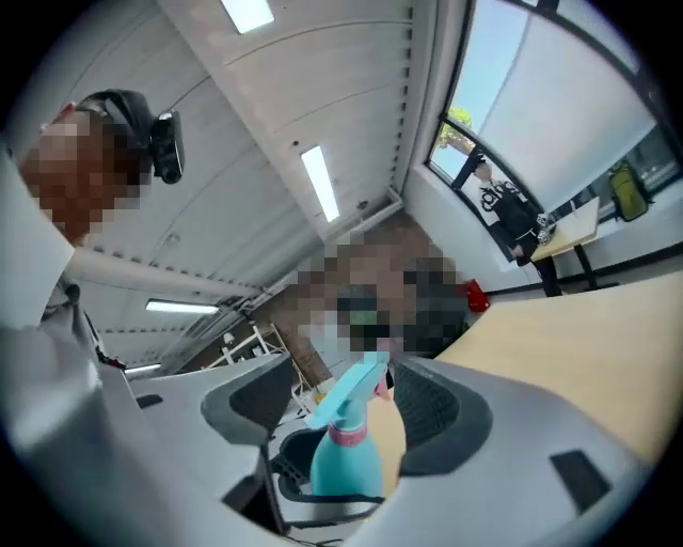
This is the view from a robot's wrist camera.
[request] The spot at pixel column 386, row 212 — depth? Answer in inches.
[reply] I'd estimate 122.2 in.
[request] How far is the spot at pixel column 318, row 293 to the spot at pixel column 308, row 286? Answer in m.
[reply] It's about 0.256 m.
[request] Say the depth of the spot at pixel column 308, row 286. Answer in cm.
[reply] Depth: 340.6 cm.
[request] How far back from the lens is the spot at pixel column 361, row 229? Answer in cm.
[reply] It's roughly 313.5 cm from the lens.
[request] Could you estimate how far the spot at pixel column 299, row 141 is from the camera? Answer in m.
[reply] 1.338 m, roughly.
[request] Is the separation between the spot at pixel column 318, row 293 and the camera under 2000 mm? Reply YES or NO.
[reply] NO
